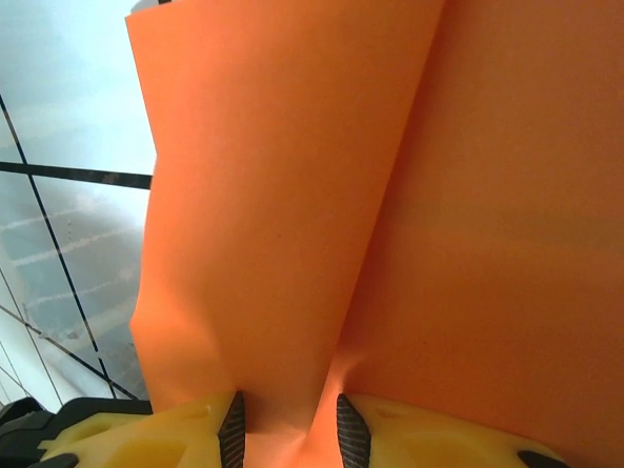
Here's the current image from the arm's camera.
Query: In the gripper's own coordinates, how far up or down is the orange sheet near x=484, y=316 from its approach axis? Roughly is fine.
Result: up by 4 cm
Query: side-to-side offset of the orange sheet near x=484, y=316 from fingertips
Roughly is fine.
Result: right by 3 cm
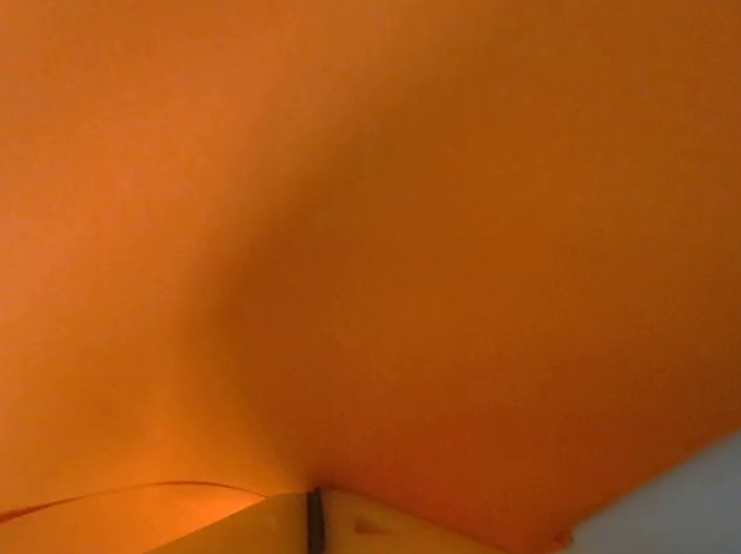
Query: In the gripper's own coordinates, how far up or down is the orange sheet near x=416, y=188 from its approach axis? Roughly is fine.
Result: up by 5 cm
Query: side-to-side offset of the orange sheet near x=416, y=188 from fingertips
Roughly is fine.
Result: right by 1 cm
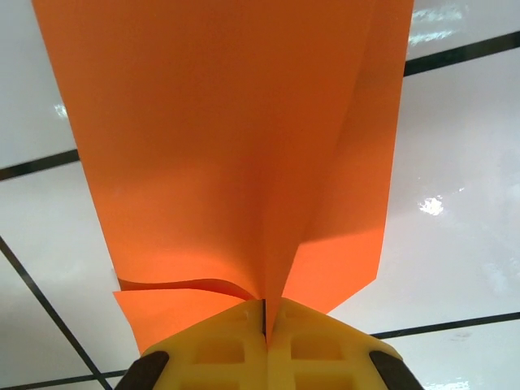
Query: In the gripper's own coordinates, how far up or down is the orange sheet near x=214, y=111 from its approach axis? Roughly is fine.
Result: up by 5 cm
